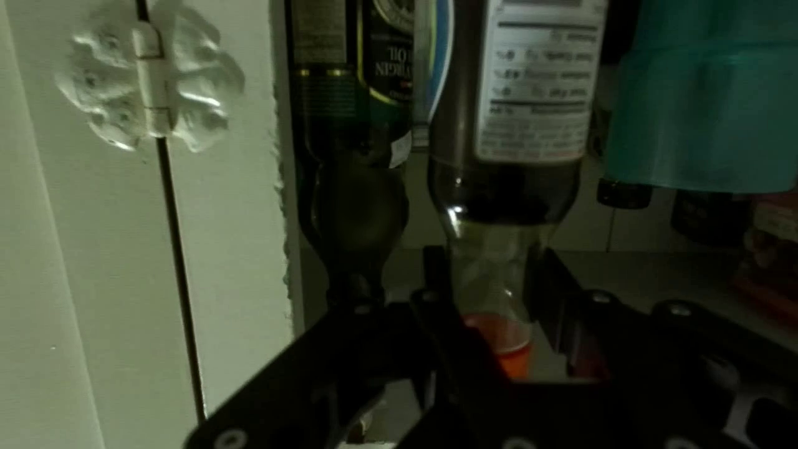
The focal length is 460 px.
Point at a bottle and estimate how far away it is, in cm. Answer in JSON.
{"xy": [511, 105], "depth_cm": 12.1}
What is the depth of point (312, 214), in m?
0.244
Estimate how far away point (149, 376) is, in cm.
20.9
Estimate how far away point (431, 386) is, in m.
0.108
